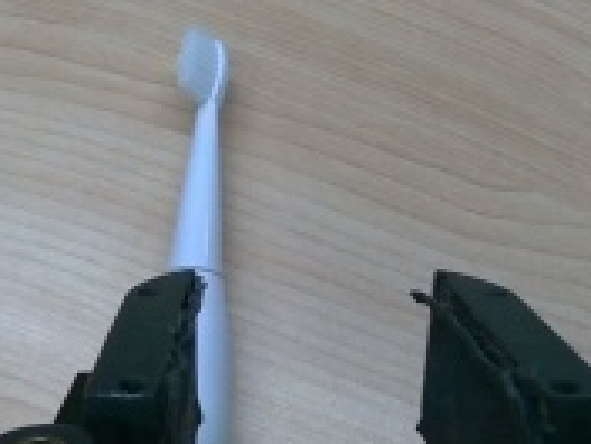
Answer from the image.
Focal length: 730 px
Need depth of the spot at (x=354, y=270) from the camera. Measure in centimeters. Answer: About 21.4 centimeters
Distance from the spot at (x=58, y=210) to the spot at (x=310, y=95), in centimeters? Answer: About 8.8 centimeters
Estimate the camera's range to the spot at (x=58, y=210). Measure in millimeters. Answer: About 218 millimeters
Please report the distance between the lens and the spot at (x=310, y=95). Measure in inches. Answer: About 9.5 inches
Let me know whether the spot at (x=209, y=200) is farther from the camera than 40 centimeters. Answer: No
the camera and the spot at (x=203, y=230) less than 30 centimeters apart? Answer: Yes
